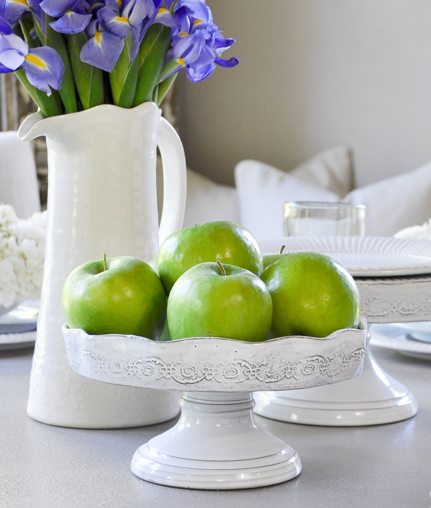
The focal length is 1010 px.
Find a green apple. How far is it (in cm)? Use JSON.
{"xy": [115, 298], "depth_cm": 72.2}
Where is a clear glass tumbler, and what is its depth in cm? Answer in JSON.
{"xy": [323, 219], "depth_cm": 117.6}
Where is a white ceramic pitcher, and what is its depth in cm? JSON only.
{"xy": [96, 229], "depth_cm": 85.5}
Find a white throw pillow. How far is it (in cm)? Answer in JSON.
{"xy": [270, 196], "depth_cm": 249.4}
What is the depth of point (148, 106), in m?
0.865
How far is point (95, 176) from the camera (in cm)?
85.5
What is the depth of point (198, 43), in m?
0.847
